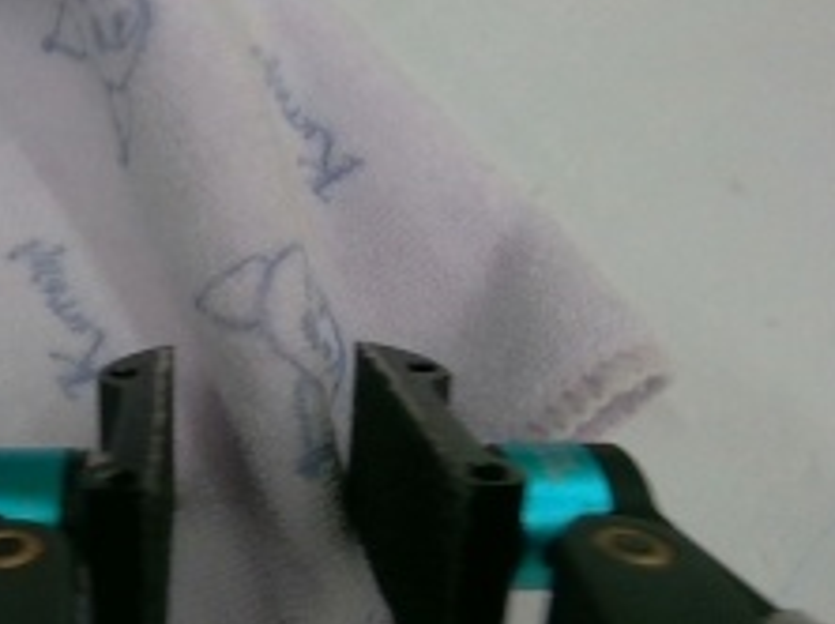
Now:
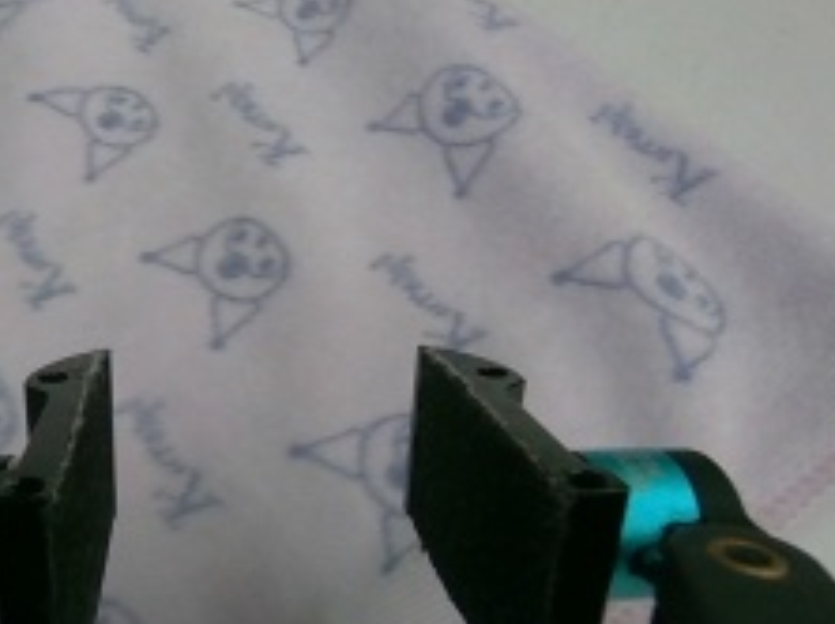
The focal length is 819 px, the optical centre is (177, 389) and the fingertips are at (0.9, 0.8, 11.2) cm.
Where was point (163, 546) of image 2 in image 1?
out of view
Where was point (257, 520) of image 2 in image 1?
out of view
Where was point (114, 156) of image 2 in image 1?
out of view
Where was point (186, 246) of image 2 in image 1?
out of view
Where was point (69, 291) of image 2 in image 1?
out of view
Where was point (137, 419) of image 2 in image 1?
out of view
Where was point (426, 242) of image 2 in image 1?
[82, 226]
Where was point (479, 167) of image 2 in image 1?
[142, 125]
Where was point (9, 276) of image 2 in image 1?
out of view
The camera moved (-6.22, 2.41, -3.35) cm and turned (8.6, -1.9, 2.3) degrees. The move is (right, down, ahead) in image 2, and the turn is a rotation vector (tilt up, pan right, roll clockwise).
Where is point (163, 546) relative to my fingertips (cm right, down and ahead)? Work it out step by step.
Match in image 1: out of view, so can't triangulate
Depth ~ 14.0 cm
Right of the camera = (x - centre x) * depth / focal length = (163 - 177) * 14.0 / 819 = -0.2 cm
Down from the camera = (y - centre y) * depth / focal length = (546 - 389) * 14.0 / 819 = 2.7 cm
Offset = (right, down, depth) - fingertips = (-0.2, 2.7, 14.0) - (0.9, 0.8, 11.2) = (-1.1, 1.9, 2.8) cm
Would closing now pinch that exact spot? no
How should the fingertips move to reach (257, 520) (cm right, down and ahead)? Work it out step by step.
Match in image 1: out of view, so can't triangulate
Depth ~ 14.0 cm
Right of the camera = (x - centre x) * depth / focal length = (257 - 177) * 14.0 / 819 = 1.4 cm
Down from the camera = (y - centre y) * depth / focal length = (520 - 389) * 14.0 / 819 = 2.2 cm
Offset = (right, down, depth) - fingertips = (1.4, 2.2, 14.0) - (0.9, 0.8, 11.2) = (0.5, 1.4, 2.8) cm
Would closing now pinch that exact spot? no
